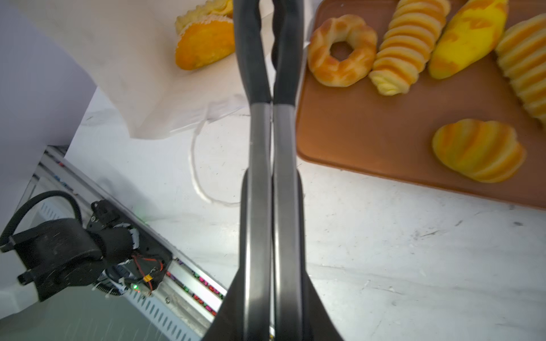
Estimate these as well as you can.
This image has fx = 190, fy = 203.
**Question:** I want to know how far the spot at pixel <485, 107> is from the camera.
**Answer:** ~264 mm

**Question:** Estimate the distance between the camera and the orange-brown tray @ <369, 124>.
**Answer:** ~296 mm

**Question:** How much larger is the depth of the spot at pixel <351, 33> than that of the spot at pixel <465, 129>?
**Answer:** ~56 mm

